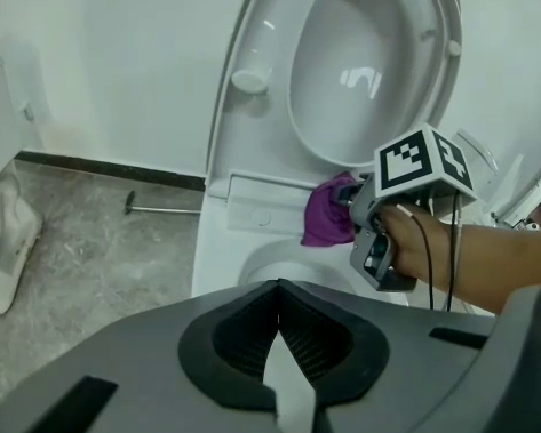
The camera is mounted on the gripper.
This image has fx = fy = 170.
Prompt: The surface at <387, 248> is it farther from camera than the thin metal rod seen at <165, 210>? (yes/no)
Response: No

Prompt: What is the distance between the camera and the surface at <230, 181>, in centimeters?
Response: 27.6 cm

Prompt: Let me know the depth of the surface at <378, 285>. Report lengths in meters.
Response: 0.159 m

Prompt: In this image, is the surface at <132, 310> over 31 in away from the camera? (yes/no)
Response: No

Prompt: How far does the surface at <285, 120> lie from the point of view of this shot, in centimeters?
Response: 21.6 cm

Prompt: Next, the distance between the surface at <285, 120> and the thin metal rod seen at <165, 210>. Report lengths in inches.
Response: 28.1 in

